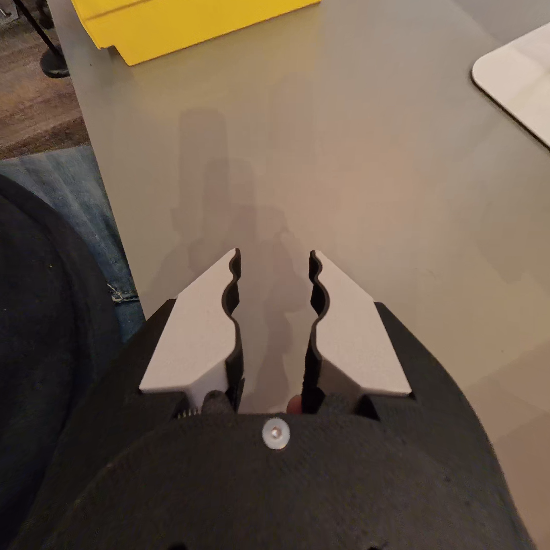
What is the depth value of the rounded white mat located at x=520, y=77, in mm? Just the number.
244

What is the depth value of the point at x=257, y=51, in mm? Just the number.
286

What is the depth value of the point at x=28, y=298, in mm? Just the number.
176

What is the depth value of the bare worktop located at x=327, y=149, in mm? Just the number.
241

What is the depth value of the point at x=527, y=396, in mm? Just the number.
169

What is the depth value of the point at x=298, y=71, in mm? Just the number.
273

